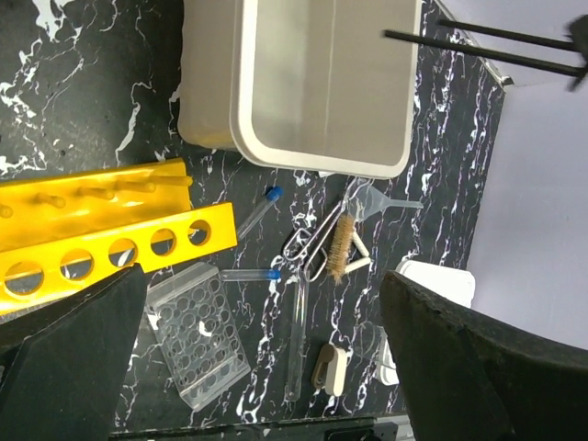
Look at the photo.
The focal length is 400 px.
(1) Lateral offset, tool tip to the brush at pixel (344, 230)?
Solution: right: 4.4 inches
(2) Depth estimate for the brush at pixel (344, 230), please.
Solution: 21.9 inches
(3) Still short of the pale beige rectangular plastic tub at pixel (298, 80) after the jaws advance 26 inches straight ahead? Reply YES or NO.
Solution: NO
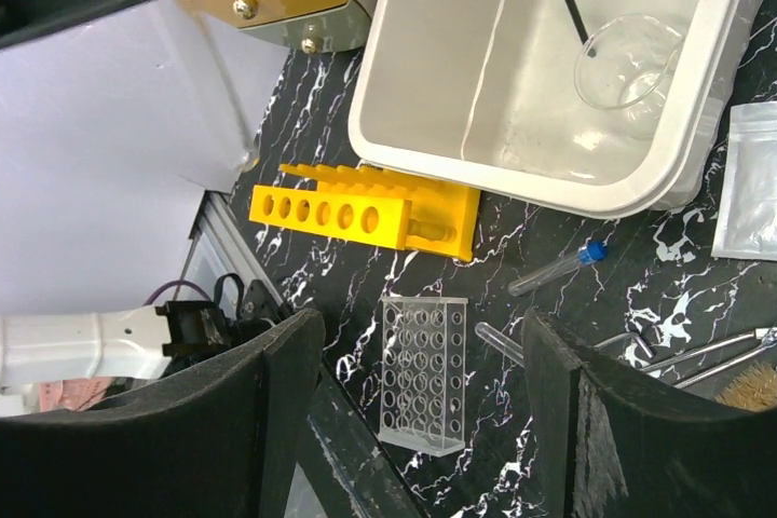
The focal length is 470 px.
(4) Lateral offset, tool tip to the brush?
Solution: right: 7.6 inches
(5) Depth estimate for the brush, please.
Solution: 10.7 inches
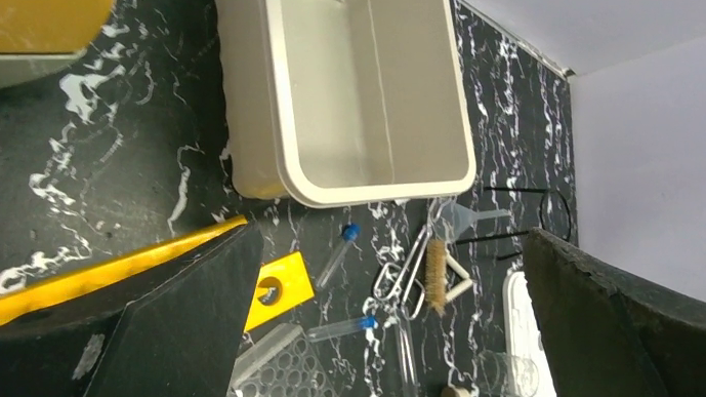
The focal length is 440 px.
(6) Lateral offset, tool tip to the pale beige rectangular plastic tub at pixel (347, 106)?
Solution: left: 2.2 inches
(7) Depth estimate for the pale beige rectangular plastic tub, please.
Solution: 20.9 inches
